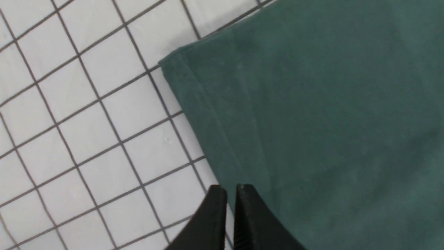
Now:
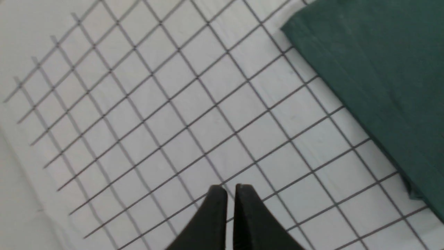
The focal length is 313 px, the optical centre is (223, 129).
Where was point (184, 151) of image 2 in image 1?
[109, 179]
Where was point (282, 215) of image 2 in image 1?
out of view
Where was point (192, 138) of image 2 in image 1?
[123, 161]
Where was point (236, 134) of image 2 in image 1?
[189, 167]
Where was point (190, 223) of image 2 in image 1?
on the gripper
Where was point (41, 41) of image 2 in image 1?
out of view
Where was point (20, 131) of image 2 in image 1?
out of view
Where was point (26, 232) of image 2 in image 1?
out of view
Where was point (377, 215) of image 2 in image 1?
out of view
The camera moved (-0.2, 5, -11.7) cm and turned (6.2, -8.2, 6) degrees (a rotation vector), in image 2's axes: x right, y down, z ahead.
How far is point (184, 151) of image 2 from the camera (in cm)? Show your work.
In image 1: (109, 179)
Lens distortion: small
With the camera's turn undone = (109, 179) rotated by (-6.2, 8.2, -6) degrees = (163, 221)
Shift in y = 221 - 151 = 70 px
Pixels from centre = 221 - 129 = 92 px
Depth = (focal length * move down - pixels from centre * move ahead) / shift = (313 * 5 - 92 * (-11.7)) / 70 = (1565 - (-1076.4)) / 70 = 2641.4 / 70 = 37.7 cm
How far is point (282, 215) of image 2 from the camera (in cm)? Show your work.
In image 1: out of view, so can't triangulate
Estimated depth ≈ 34.4 cm
